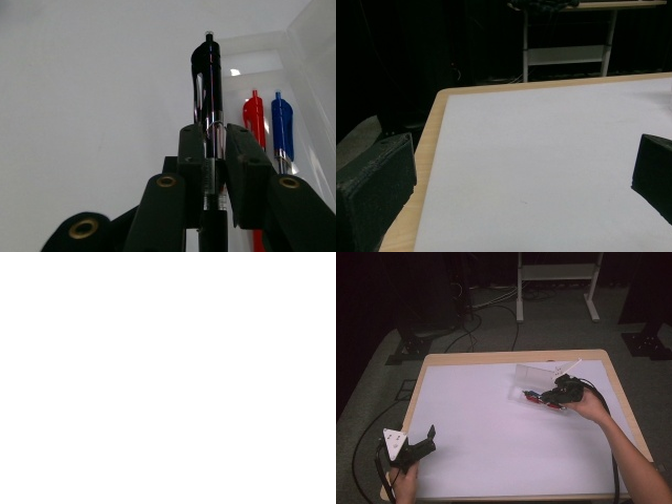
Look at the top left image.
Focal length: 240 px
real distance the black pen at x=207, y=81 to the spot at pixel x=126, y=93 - 12.8 cm
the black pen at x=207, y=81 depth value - 10.8 cm
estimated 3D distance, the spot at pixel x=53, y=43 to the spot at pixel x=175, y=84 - 14.7 cm
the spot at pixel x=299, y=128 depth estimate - 18.2 cm
